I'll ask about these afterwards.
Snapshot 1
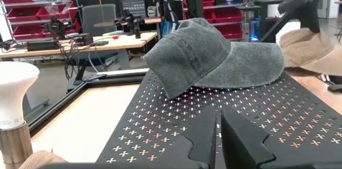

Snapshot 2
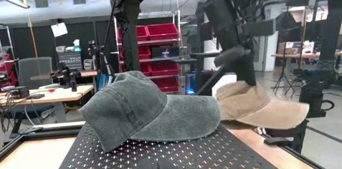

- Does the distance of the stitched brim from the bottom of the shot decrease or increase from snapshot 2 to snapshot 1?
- increase
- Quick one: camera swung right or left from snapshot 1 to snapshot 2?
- right
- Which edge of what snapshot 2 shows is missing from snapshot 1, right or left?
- right
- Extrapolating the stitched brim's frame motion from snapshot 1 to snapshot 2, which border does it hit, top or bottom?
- bottom
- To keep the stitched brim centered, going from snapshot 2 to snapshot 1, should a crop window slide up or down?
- up
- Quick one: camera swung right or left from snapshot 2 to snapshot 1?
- left
